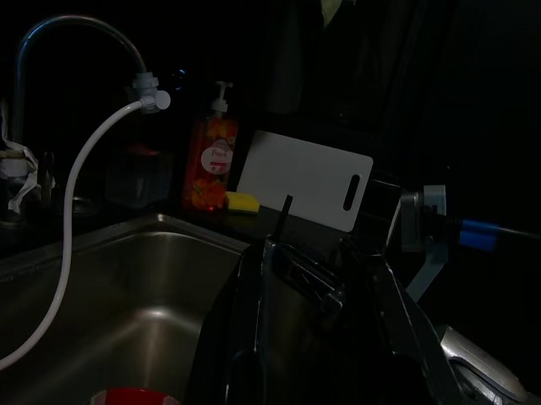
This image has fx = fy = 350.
<question>What's the depth to the spot at x=95, y=267? (Unit: millimeters) Number only.</question>
<answer>533</answer>
<question>What's the depth of the spot at x=39, y=296 in this frame? (Unit: millimeters) Number only.</question>
<answer>449</answer>
<question>Is the distance from the camera to the spot at x=172, y=276 smaller than the distance from the camera to the spot at x=54, y=251? True or false?</question>
<answer>False</answer>
<question>How long would a straight line from the spot at x=40, y=387 to the spot at x=95, y=267 be? (Unit: millimeters) Number only.</question>
<answer>169</answer>
<question>Compare the spot at x=454, y=24 with the spot at x=40, y=387: which one is closer to the camera?</question>
<answer>spot at x=40, y=387</answer>
<question>Depth of the spot at x=24, y=168 from the viewer? (Unit: millimeters) Number only.</question>
<answer>430</answer>
<question>Give me the direct distance from the spot at x=172, y=276 to the spot at x=454, y=24. (Unit: millimeters) Number only.</question>
<answer>803</answer>
